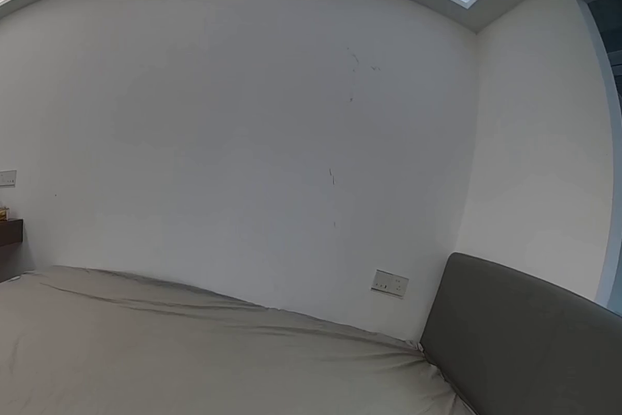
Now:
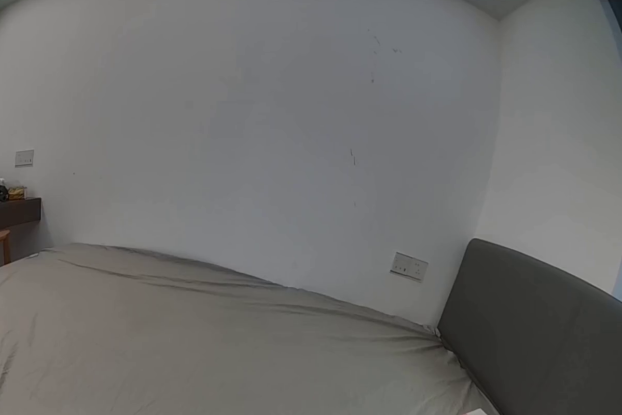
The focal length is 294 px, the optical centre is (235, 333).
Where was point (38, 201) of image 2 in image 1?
[20, 223]
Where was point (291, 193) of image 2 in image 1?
[271, 214]
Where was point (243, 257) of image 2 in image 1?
[224, 279]
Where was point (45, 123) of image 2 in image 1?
[28, 143]
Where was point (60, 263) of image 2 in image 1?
[42, 286]
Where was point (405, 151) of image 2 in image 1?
[384, 169]
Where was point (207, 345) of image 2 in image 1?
[188, 371]
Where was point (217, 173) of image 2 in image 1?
[197, 195]
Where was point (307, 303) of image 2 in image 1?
[289, 323]
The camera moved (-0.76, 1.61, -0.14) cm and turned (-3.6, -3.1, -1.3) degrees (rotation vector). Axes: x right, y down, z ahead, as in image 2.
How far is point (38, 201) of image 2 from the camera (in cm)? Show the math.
In image 1: (20, 223)
Lens distortion: too large to triangulate
Depth ≈ 135.7 cm
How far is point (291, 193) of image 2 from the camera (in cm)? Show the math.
In image 1: (271, 214)
Lens distortion: too large to triangulate
Depth ≈ 117.7 cm
